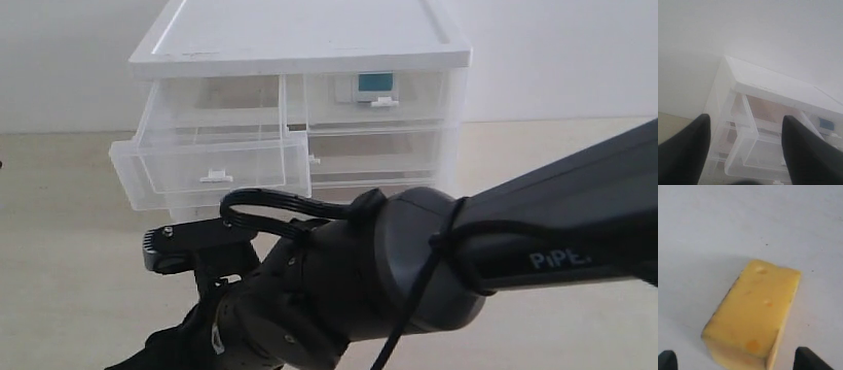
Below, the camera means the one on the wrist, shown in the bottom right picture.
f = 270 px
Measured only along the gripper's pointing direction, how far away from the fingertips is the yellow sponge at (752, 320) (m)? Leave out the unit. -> 0.017
